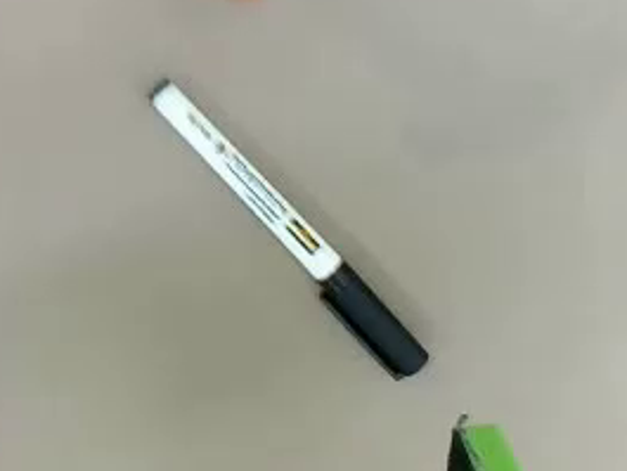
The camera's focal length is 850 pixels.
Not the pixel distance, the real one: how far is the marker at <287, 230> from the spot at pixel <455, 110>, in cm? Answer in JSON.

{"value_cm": 7.3}

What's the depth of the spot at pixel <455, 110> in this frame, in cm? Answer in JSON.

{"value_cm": 29.5}

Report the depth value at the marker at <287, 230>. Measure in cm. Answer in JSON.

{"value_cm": 29.8}

